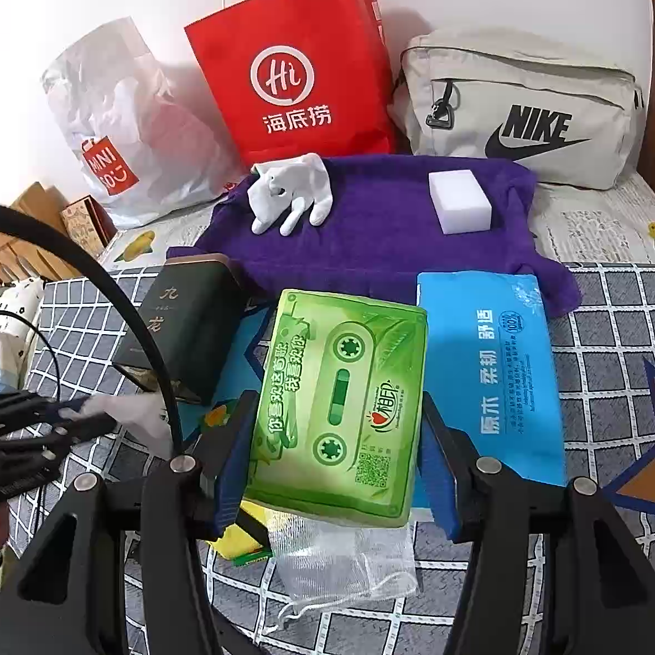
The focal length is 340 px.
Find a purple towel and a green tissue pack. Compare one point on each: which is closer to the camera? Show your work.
Purple towel: pixel (384, 223), depth ≈ 35.1 cm
Green tissue pack: pixel (343, 401), depth ≈ 10.0 cm
Compare the depths: 10.0 < 35.1
Closer: green tissue pack
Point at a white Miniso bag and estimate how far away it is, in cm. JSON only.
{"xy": [119, 129], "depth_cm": 33.7}
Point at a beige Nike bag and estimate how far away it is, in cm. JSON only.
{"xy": [523, 113], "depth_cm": 30.1}
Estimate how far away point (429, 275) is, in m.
0.227
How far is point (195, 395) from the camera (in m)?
0.246
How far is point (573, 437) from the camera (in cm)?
18.0
